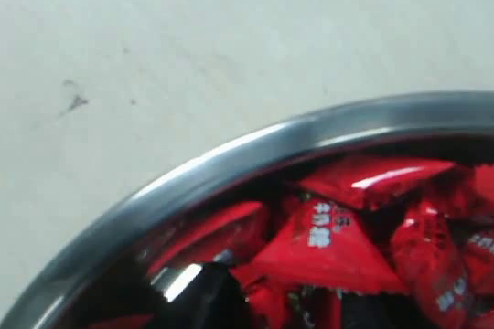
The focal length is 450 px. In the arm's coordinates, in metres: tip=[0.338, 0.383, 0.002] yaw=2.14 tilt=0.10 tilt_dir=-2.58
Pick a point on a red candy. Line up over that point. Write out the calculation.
Red candy: at (360, 181)
Spot straight below the gripper: (288, 287)
Offset right in the picture ≈ 0.014 m
Offset up in the picture ≈ 0.035 m
Picture right, in the arm's axes = (cos(yaw), sin(yaw)) = (cos(2.14), sin(2.14)) = (-0.539, 0.842)
Picture up, in the arm's axes = (-sin(yaw), cos(yaw)) = (-0.842, -0.539)
Move = offset right * picture right + offset up * picture up = 0.014 * (-0.539, 0.842) + 0.035 * (-0.842, -0.539) = (-0.037, -0.007) m
New position = tip + move = (0.338, 0.383) + (-0.037, -0.007) = (0.301, 0.376) m
Distance to move = sqrt((-0.037)^2 + (-0.007)^2) = 0.038 m
Lined up before the move (within 0.02 m)? 0.038 >= 0.02, so no
